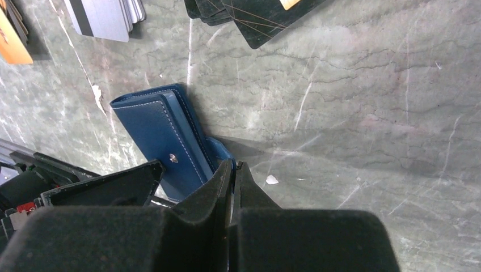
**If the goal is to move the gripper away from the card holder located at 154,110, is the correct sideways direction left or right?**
right

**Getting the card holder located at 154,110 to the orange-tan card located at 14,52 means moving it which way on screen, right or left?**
left

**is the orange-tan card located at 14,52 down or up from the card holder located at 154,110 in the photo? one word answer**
up

